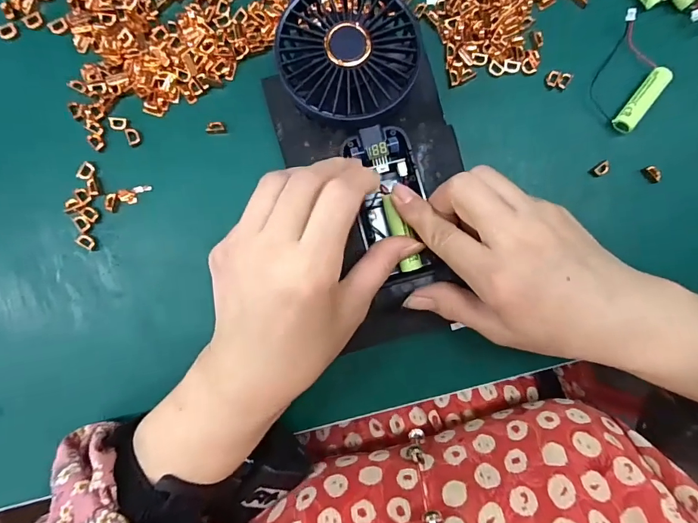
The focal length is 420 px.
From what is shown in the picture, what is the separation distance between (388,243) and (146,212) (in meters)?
0.174

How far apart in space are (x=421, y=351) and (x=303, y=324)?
0.316ft

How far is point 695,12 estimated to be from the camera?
28.2 cm

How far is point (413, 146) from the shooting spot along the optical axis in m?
0.266

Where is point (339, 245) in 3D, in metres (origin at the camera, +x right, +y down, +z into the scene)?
(-0.004, -0.008, 0.202)

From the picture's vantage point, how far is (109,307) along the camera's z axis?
298 millimetres

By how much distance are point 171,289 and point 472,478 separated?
0.227m

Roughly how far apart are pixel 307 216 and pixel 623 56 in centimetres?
26.9

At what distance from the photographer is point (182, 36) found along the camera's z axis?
297mm

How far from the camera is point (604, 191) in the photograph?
296 mm

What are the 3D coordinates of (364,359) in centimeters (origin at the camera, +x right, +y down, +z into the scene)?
(1.1, 6.1, 26.8)

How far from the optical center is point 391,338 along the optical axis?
26.7 centimetres

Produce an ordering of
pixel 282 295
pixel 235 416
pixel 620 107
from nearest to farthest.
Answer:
pixel 282 295
pixel 235 416
pixel 620 107

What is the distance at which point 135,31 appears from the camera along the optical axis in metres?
0.296

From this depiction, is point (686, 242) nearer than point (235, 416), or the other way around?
point (235, 416)

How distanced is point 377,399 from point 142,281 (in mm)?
178

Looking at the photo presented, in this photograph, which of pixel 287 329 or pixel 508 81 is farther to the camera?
pixel 508 81

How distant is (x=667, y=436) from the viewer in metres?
0.280

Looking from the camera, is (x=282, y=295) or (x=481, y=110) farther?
(x=481, y=110)

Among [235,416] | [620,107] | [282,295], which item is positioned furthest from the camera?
[620,107]

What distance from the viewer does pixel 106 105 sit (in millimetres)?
299

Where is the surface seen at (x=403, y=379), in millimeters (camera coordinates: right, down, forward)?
(36, 75, 273)

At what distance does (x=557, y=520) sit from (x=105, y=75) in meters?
0.380
